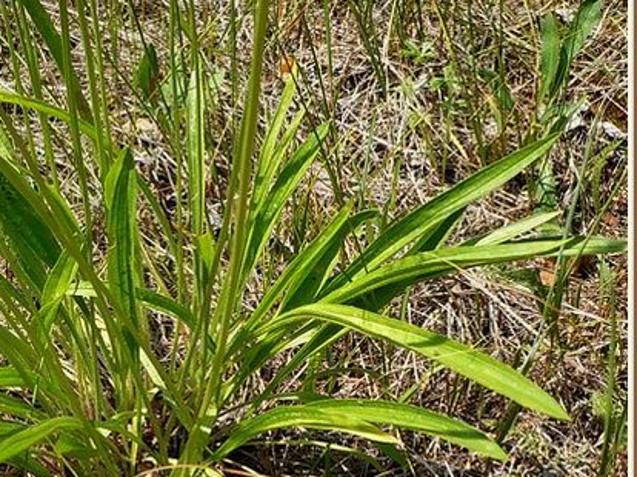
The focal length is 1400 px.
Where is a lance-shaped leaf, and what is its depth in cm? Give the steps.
Position in the image: (431, 350)
Opposite edges: (280, 316), (563, 411)
Apparent size = sqrt((563 - 280)^2 + (411 - 316)^2) = 299 px
Real size ≈ 14.8 cm
Distance = focal length * real size / apparent size = 1400 * 14.8 / 299 = 69.3 cm
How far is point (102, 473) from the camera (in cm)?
74.7
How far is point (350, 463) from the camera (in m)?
0.809
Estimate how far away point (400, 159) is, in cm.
93.0
